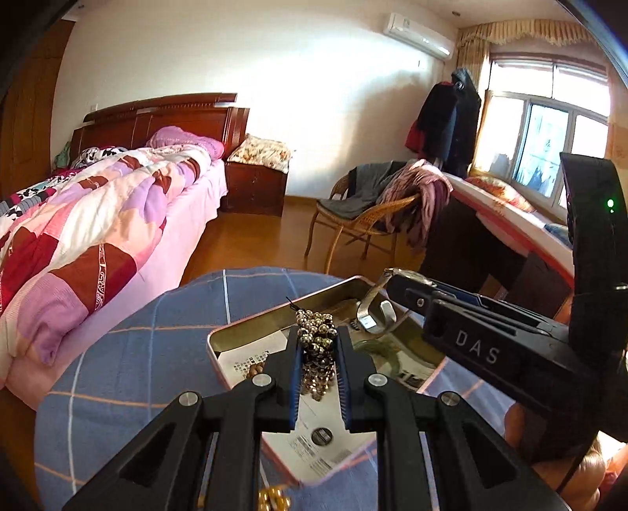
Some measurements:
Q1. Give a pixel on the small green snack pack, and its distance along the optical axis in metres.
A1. I can't spot any small green snack pack.

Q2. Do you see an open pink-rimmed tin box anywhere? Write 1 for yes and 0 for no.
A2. 1

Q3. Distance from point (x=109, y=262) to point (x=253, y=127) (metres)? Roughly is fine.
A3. approx 2.1 m

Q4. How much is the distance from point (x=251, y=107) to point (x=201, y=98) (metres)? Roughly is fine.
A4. I get 0.5 m.

